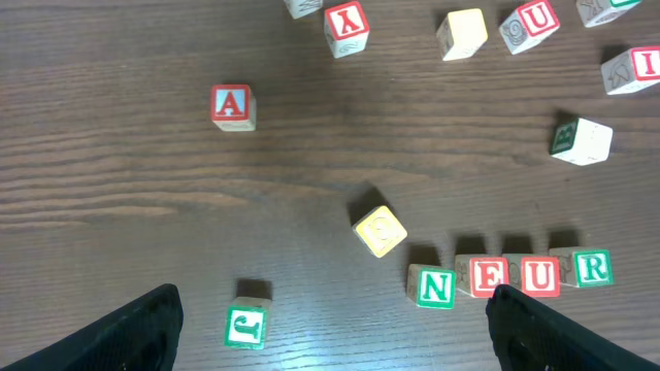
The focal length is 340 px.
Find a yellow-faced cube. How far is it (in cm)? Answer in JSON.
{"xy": [378, 230], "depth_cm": 26.0}
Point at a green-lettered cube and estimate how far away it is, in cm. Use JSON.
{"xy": [431, 279], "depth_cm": 25.9}
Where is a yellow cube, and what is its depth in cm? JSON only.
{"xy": [461, 35], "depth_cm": 28.1}
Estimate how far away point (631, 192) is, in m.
0.306
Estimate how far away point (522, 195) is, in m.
0.300
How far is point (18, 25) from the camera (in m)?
0.295
